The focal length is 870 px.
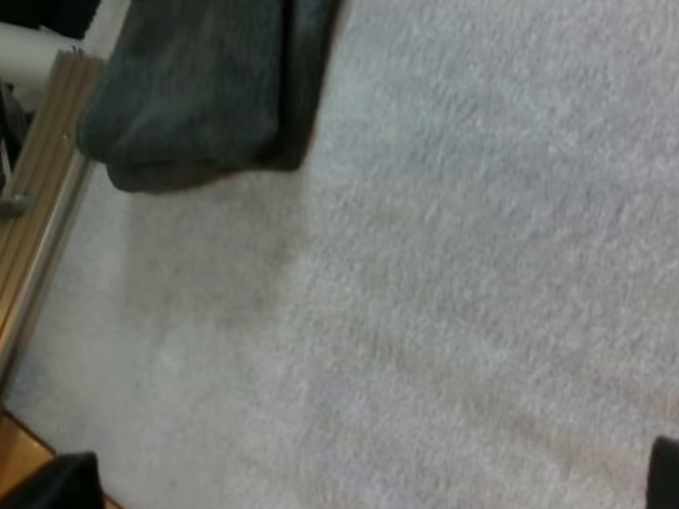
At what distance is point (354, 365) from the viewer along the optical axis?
0.431 m

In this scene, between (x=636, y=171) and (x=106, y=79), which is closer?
(x=636, y=171)

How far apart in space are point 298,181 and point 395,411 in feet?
0.487

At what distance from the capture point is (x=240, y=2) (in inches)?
19.18

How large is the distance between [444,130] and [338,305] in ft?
0.338

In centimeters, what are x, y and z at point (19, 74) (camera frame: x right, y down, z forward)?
(-26.6, -14.9, 72.9)

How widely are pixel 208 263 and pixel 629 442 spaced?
0.900 feet

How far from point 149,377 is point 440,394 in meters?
0.213

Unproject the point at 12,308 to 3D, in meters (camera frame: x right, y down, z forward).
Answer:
(-0.249, 0.041, 0.662)

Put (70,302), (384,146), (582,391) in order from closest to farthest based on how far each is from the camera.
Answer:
(582,391) < (384,146) < (70,302)

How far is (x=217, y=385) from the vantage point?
19.31 inches

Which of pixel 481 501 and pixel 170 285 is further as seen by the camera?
pixel 170 285

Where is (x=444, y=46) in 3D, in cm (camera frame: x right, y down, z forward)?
(5.3, -10.5, 44.4)

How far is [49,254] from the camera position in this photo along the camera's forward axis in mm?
657

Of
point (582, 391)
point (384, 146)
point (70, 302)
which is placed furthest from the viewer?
point (70, 302)

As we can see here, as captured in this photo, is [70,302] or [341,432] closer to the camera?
[341,432]

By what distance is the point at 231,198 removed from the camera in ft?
1.713

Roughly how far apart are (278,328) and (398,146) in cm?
11.7

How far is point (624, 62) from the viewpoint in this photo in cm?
37.7

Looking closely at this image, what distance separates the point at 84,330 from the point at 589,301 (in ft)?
1.181

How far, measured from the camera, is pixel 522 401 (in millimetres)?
368

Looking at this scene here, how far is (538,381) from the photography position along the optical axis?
1.200ft

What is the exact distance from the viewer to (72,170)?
652 millimetres
